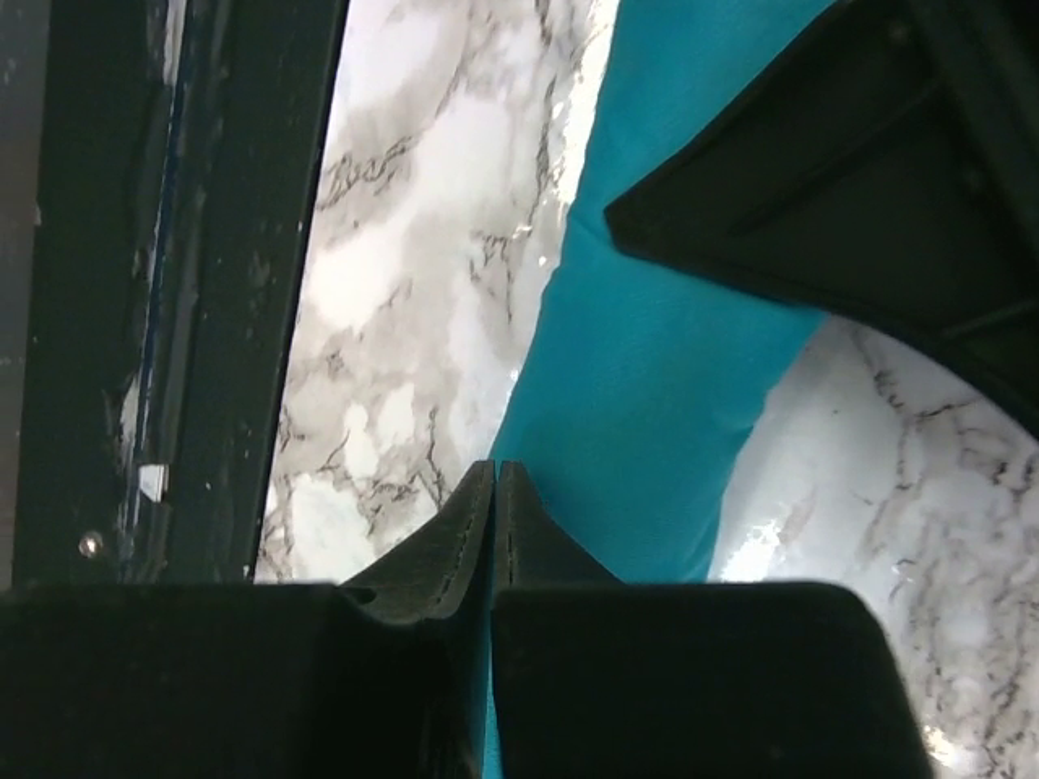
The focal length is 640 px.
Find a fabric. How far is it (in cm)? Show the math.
Pixel: (655, 364)
Edges: (563, 244), (821, 317)
Span in pixels = sqrt((821 - 563)^2 + (317 - 244)^2) = 268 px
Real span ≈ 6.8 cm
Depth = focal length * real span / span in pixels = 640 * 6.8 / 268 = 16.2 cm
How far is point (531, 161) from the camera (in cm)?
20.1
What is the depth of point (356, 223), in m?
0.22
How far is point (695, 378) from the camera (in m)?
0.15
